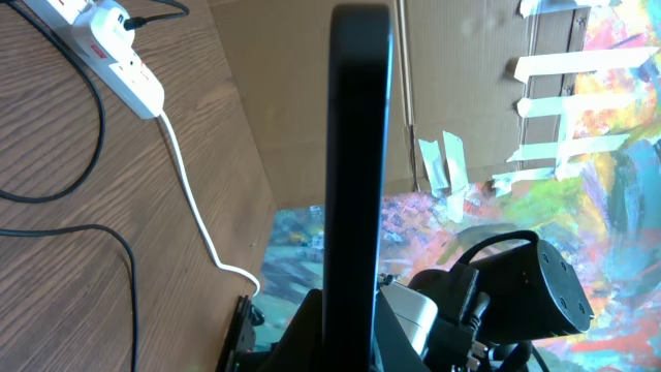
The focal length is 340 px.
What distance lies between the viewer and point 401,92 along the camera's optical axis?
0.87 m

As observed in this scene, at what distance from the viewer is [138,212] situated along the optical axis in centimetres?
44.3

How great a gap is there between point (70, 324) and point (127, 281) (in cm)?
8.2

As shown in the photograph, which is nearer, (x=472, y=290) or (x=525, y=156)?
(x=472, y=290)

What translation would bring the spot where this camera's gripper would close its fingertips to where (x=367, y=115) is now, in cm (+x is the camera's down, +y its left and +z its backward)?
(-4.5, -0.6, 4.4)

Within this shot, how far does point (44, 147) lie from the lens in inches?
12.89

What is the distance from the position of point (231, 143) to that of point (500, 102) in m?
0.69

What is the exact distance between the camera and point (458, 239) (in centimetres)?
112.0

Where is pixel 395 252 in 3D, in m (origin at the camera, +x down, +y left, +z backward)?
(0.227, -0.220, -1.157)

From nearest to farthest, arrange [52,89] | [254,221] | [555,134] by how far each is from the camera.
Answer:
1. [52,89]
2. [254,221]
3. [555,134]

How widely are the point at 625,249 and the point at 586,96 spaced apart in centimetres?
60.6

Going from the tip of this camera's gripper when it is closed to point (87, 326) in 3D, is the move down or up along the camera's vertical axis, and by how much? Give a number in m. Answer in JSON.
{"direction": "down", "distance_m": 0.110}

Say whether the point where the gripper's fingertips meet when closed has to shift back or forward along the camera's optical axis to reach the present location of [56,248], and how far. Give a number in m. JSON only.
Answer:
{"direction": "forward", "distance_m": 0.227}

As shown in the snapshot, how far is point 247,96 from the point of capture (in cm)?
88.1

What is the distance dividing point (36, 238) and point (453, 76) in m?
0.86

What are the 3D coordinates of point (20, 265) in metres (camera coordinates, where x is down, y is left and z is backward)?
(0.068, 0.270, -0.289)

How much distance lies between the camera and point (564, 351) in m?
1.41

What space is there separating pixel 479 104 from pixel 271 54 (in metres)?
0.56

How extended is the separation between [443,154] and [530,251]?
0.79m

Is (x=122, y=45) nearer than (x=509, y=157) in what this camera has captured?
Yes

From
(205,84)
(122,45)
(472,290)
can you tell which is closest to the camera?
(472,290)

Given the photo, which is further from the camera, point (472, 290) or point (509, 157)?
point (509, 157)

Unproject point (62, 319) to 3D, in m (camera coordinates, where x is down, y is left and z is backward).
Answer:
(0.127, 0.257, -0.318)

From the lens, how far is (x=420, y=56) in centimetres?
82.2

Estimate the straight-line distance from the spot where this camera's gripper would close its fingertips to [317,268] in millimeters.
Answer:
1165

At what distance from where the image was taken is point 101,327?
35.9 centimetres

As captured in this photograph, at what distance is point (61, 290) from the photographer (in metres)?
0.32
